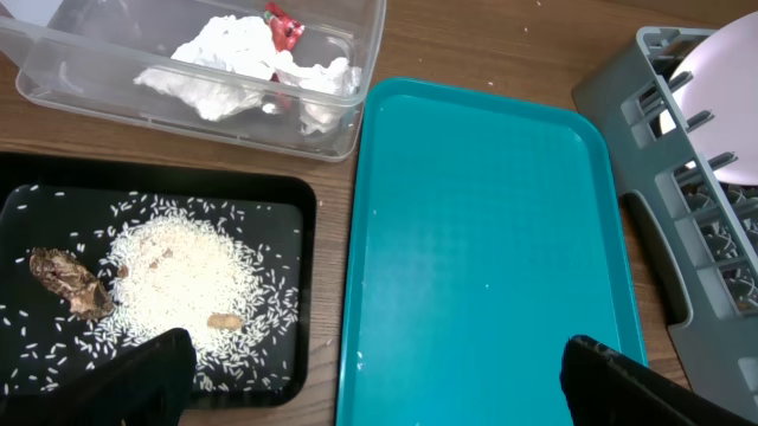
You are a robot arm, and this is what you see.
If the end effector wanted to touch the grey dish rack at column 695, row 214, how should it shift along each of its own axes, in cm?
32 cm right, 10 cm down and 28 cm forward
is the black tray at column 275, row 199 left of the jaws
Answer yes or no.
yes
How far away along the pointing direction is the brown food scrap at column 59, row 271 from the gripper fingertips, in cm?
approx. 17 cm
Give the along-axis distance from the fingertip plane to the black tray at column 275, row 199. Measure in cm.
approx. 26 cm
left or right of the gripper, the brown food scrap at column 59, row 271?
left
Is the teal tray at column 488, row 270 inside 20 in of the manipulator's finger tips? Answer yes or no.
yes
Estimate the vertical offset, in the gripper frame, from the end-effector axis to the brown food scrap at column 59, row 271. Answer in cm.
9 cm down
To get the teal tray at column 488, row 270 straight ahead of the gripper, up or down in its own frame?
down
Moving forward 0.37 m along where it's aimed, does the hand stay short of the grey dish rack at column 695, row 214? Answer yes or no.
no
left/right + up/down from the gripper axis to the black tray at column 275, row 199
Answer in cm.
10 cm left and 7 cm down
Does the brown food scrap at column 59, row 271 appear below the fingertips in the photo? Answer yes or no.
no
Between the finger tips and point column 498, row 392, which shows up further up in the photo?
the finger tips
